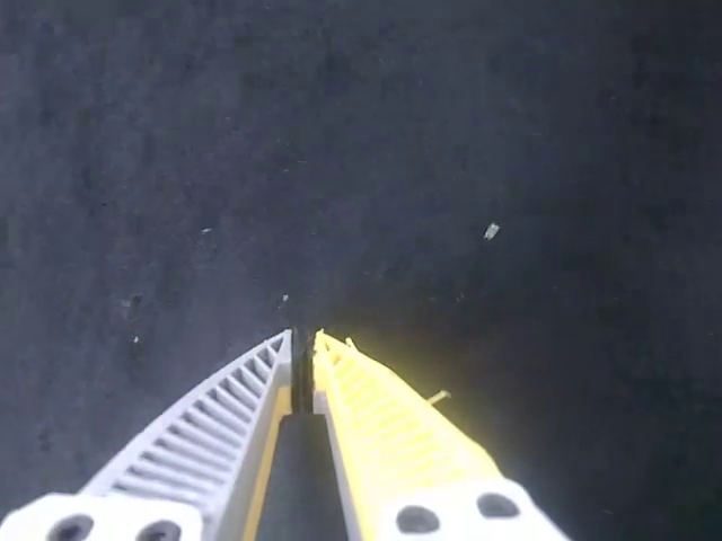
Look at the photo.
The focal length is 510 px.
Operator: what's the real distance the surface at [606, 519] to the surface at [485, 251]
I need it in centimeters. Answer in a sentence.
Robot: The straight-line distance between the surface at [606, 519] and the surface at [485, 251] is 7.2 centimetres.
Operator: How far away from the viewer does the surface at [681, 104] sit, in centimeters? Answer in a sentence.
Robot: The z-distance from the camera to the surface at [681, 104] is 13.5 centimetres.
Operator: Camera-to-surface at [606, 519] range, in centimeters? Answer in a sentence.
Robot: By my estimate, the surface at [606, 519] is 12.6 centimetres from the camera.
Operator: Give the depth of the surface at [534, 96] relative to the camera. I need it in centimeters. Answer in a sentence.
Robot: Relative to the camera, the surface at [534, 96] sits at a depth of 14.0 centimetres.
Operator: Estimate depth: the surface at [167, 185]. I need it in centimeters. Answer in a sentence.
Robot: The range from the camera to the surface at [167, 185] is 14.8 centimetres.
